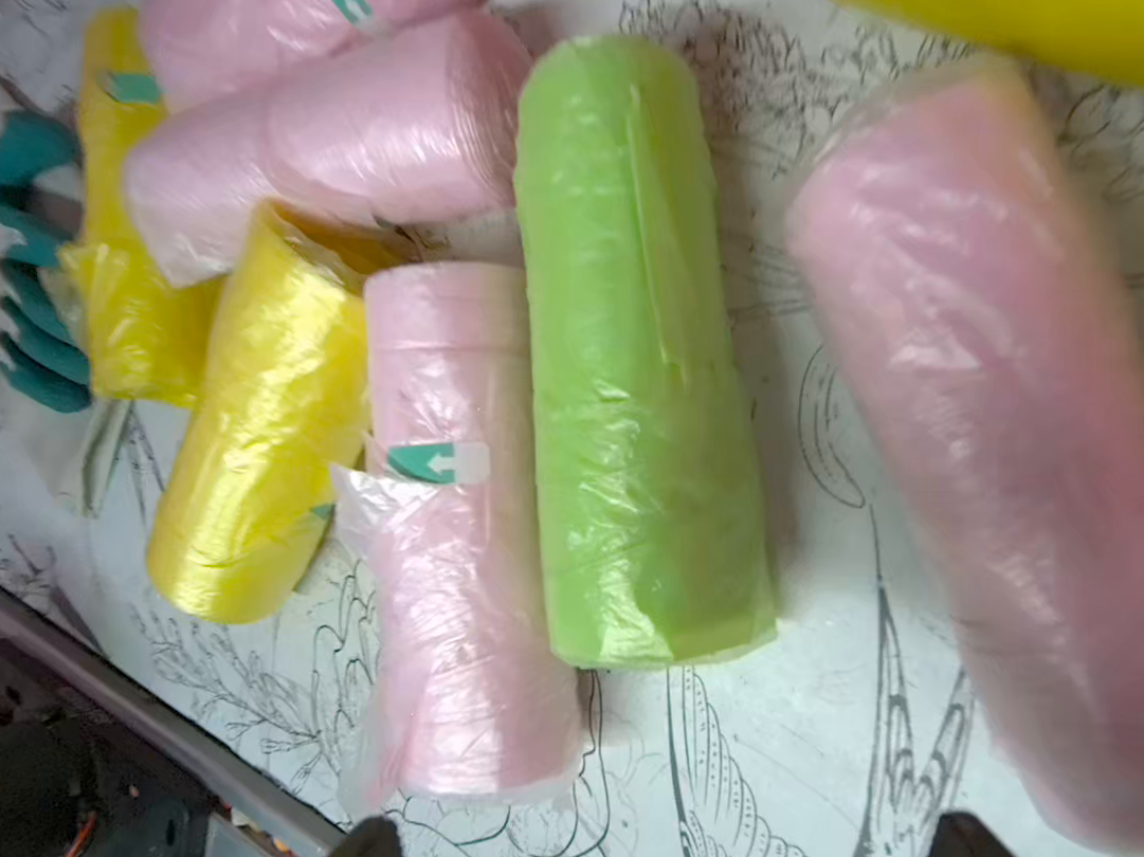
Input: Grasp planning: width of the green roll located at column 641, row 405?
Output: Probably around 1.9in.
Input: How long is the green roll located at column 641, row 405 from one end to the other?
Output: About 5.3in, I think.
